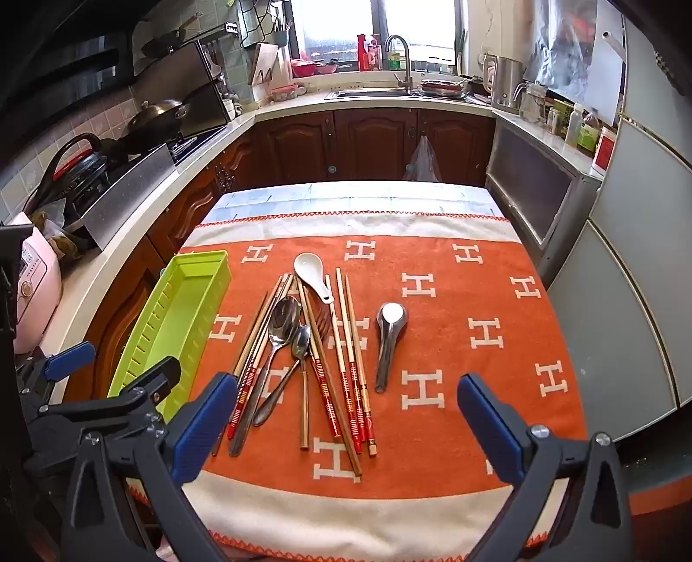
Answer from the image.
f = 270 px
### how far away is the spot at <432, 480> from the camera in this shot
The spot at <432, 480> sits about 20.1 centimetres away.

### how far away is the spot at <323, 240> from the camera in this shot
The spot at <323, 240> sits about 43.0 centimetres away.

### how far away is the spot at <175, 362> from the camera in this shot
The spot at <175, 362> sits about 13.8 centimetres away.

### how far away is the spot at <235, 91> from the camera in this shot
The spot at <235, 91> sits about 91.9 centimetres away.

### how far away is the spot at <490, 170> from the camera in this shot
The spot at <490, 170> sits about 100.1 centimetres away.

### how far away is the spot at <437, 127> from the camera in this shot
The spot at <437, 127> sits about 94.1 centimetres away.

